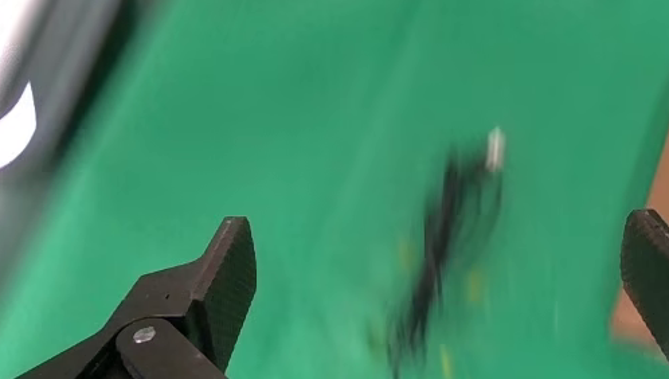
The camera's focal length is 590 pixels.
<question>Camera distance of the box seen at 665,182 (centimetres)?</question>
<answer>Around 40.8 centimetres.</answer>
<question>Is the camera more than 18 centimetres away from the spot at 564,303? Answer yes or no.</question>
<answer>Yes.</answer>
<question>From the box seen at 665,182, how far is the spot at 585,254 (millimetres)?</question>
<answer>Around 82 millimetres.</answer>
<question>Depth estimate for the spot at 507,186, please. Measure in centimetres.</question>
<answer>Around 40.3 centimetres.</answer>
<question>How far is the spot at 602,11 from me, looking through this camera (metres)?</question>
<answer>Around 0.417 metres.</answer>
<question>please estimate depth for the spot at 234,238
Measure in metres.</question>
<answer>Around 0.136 metres.</answer>
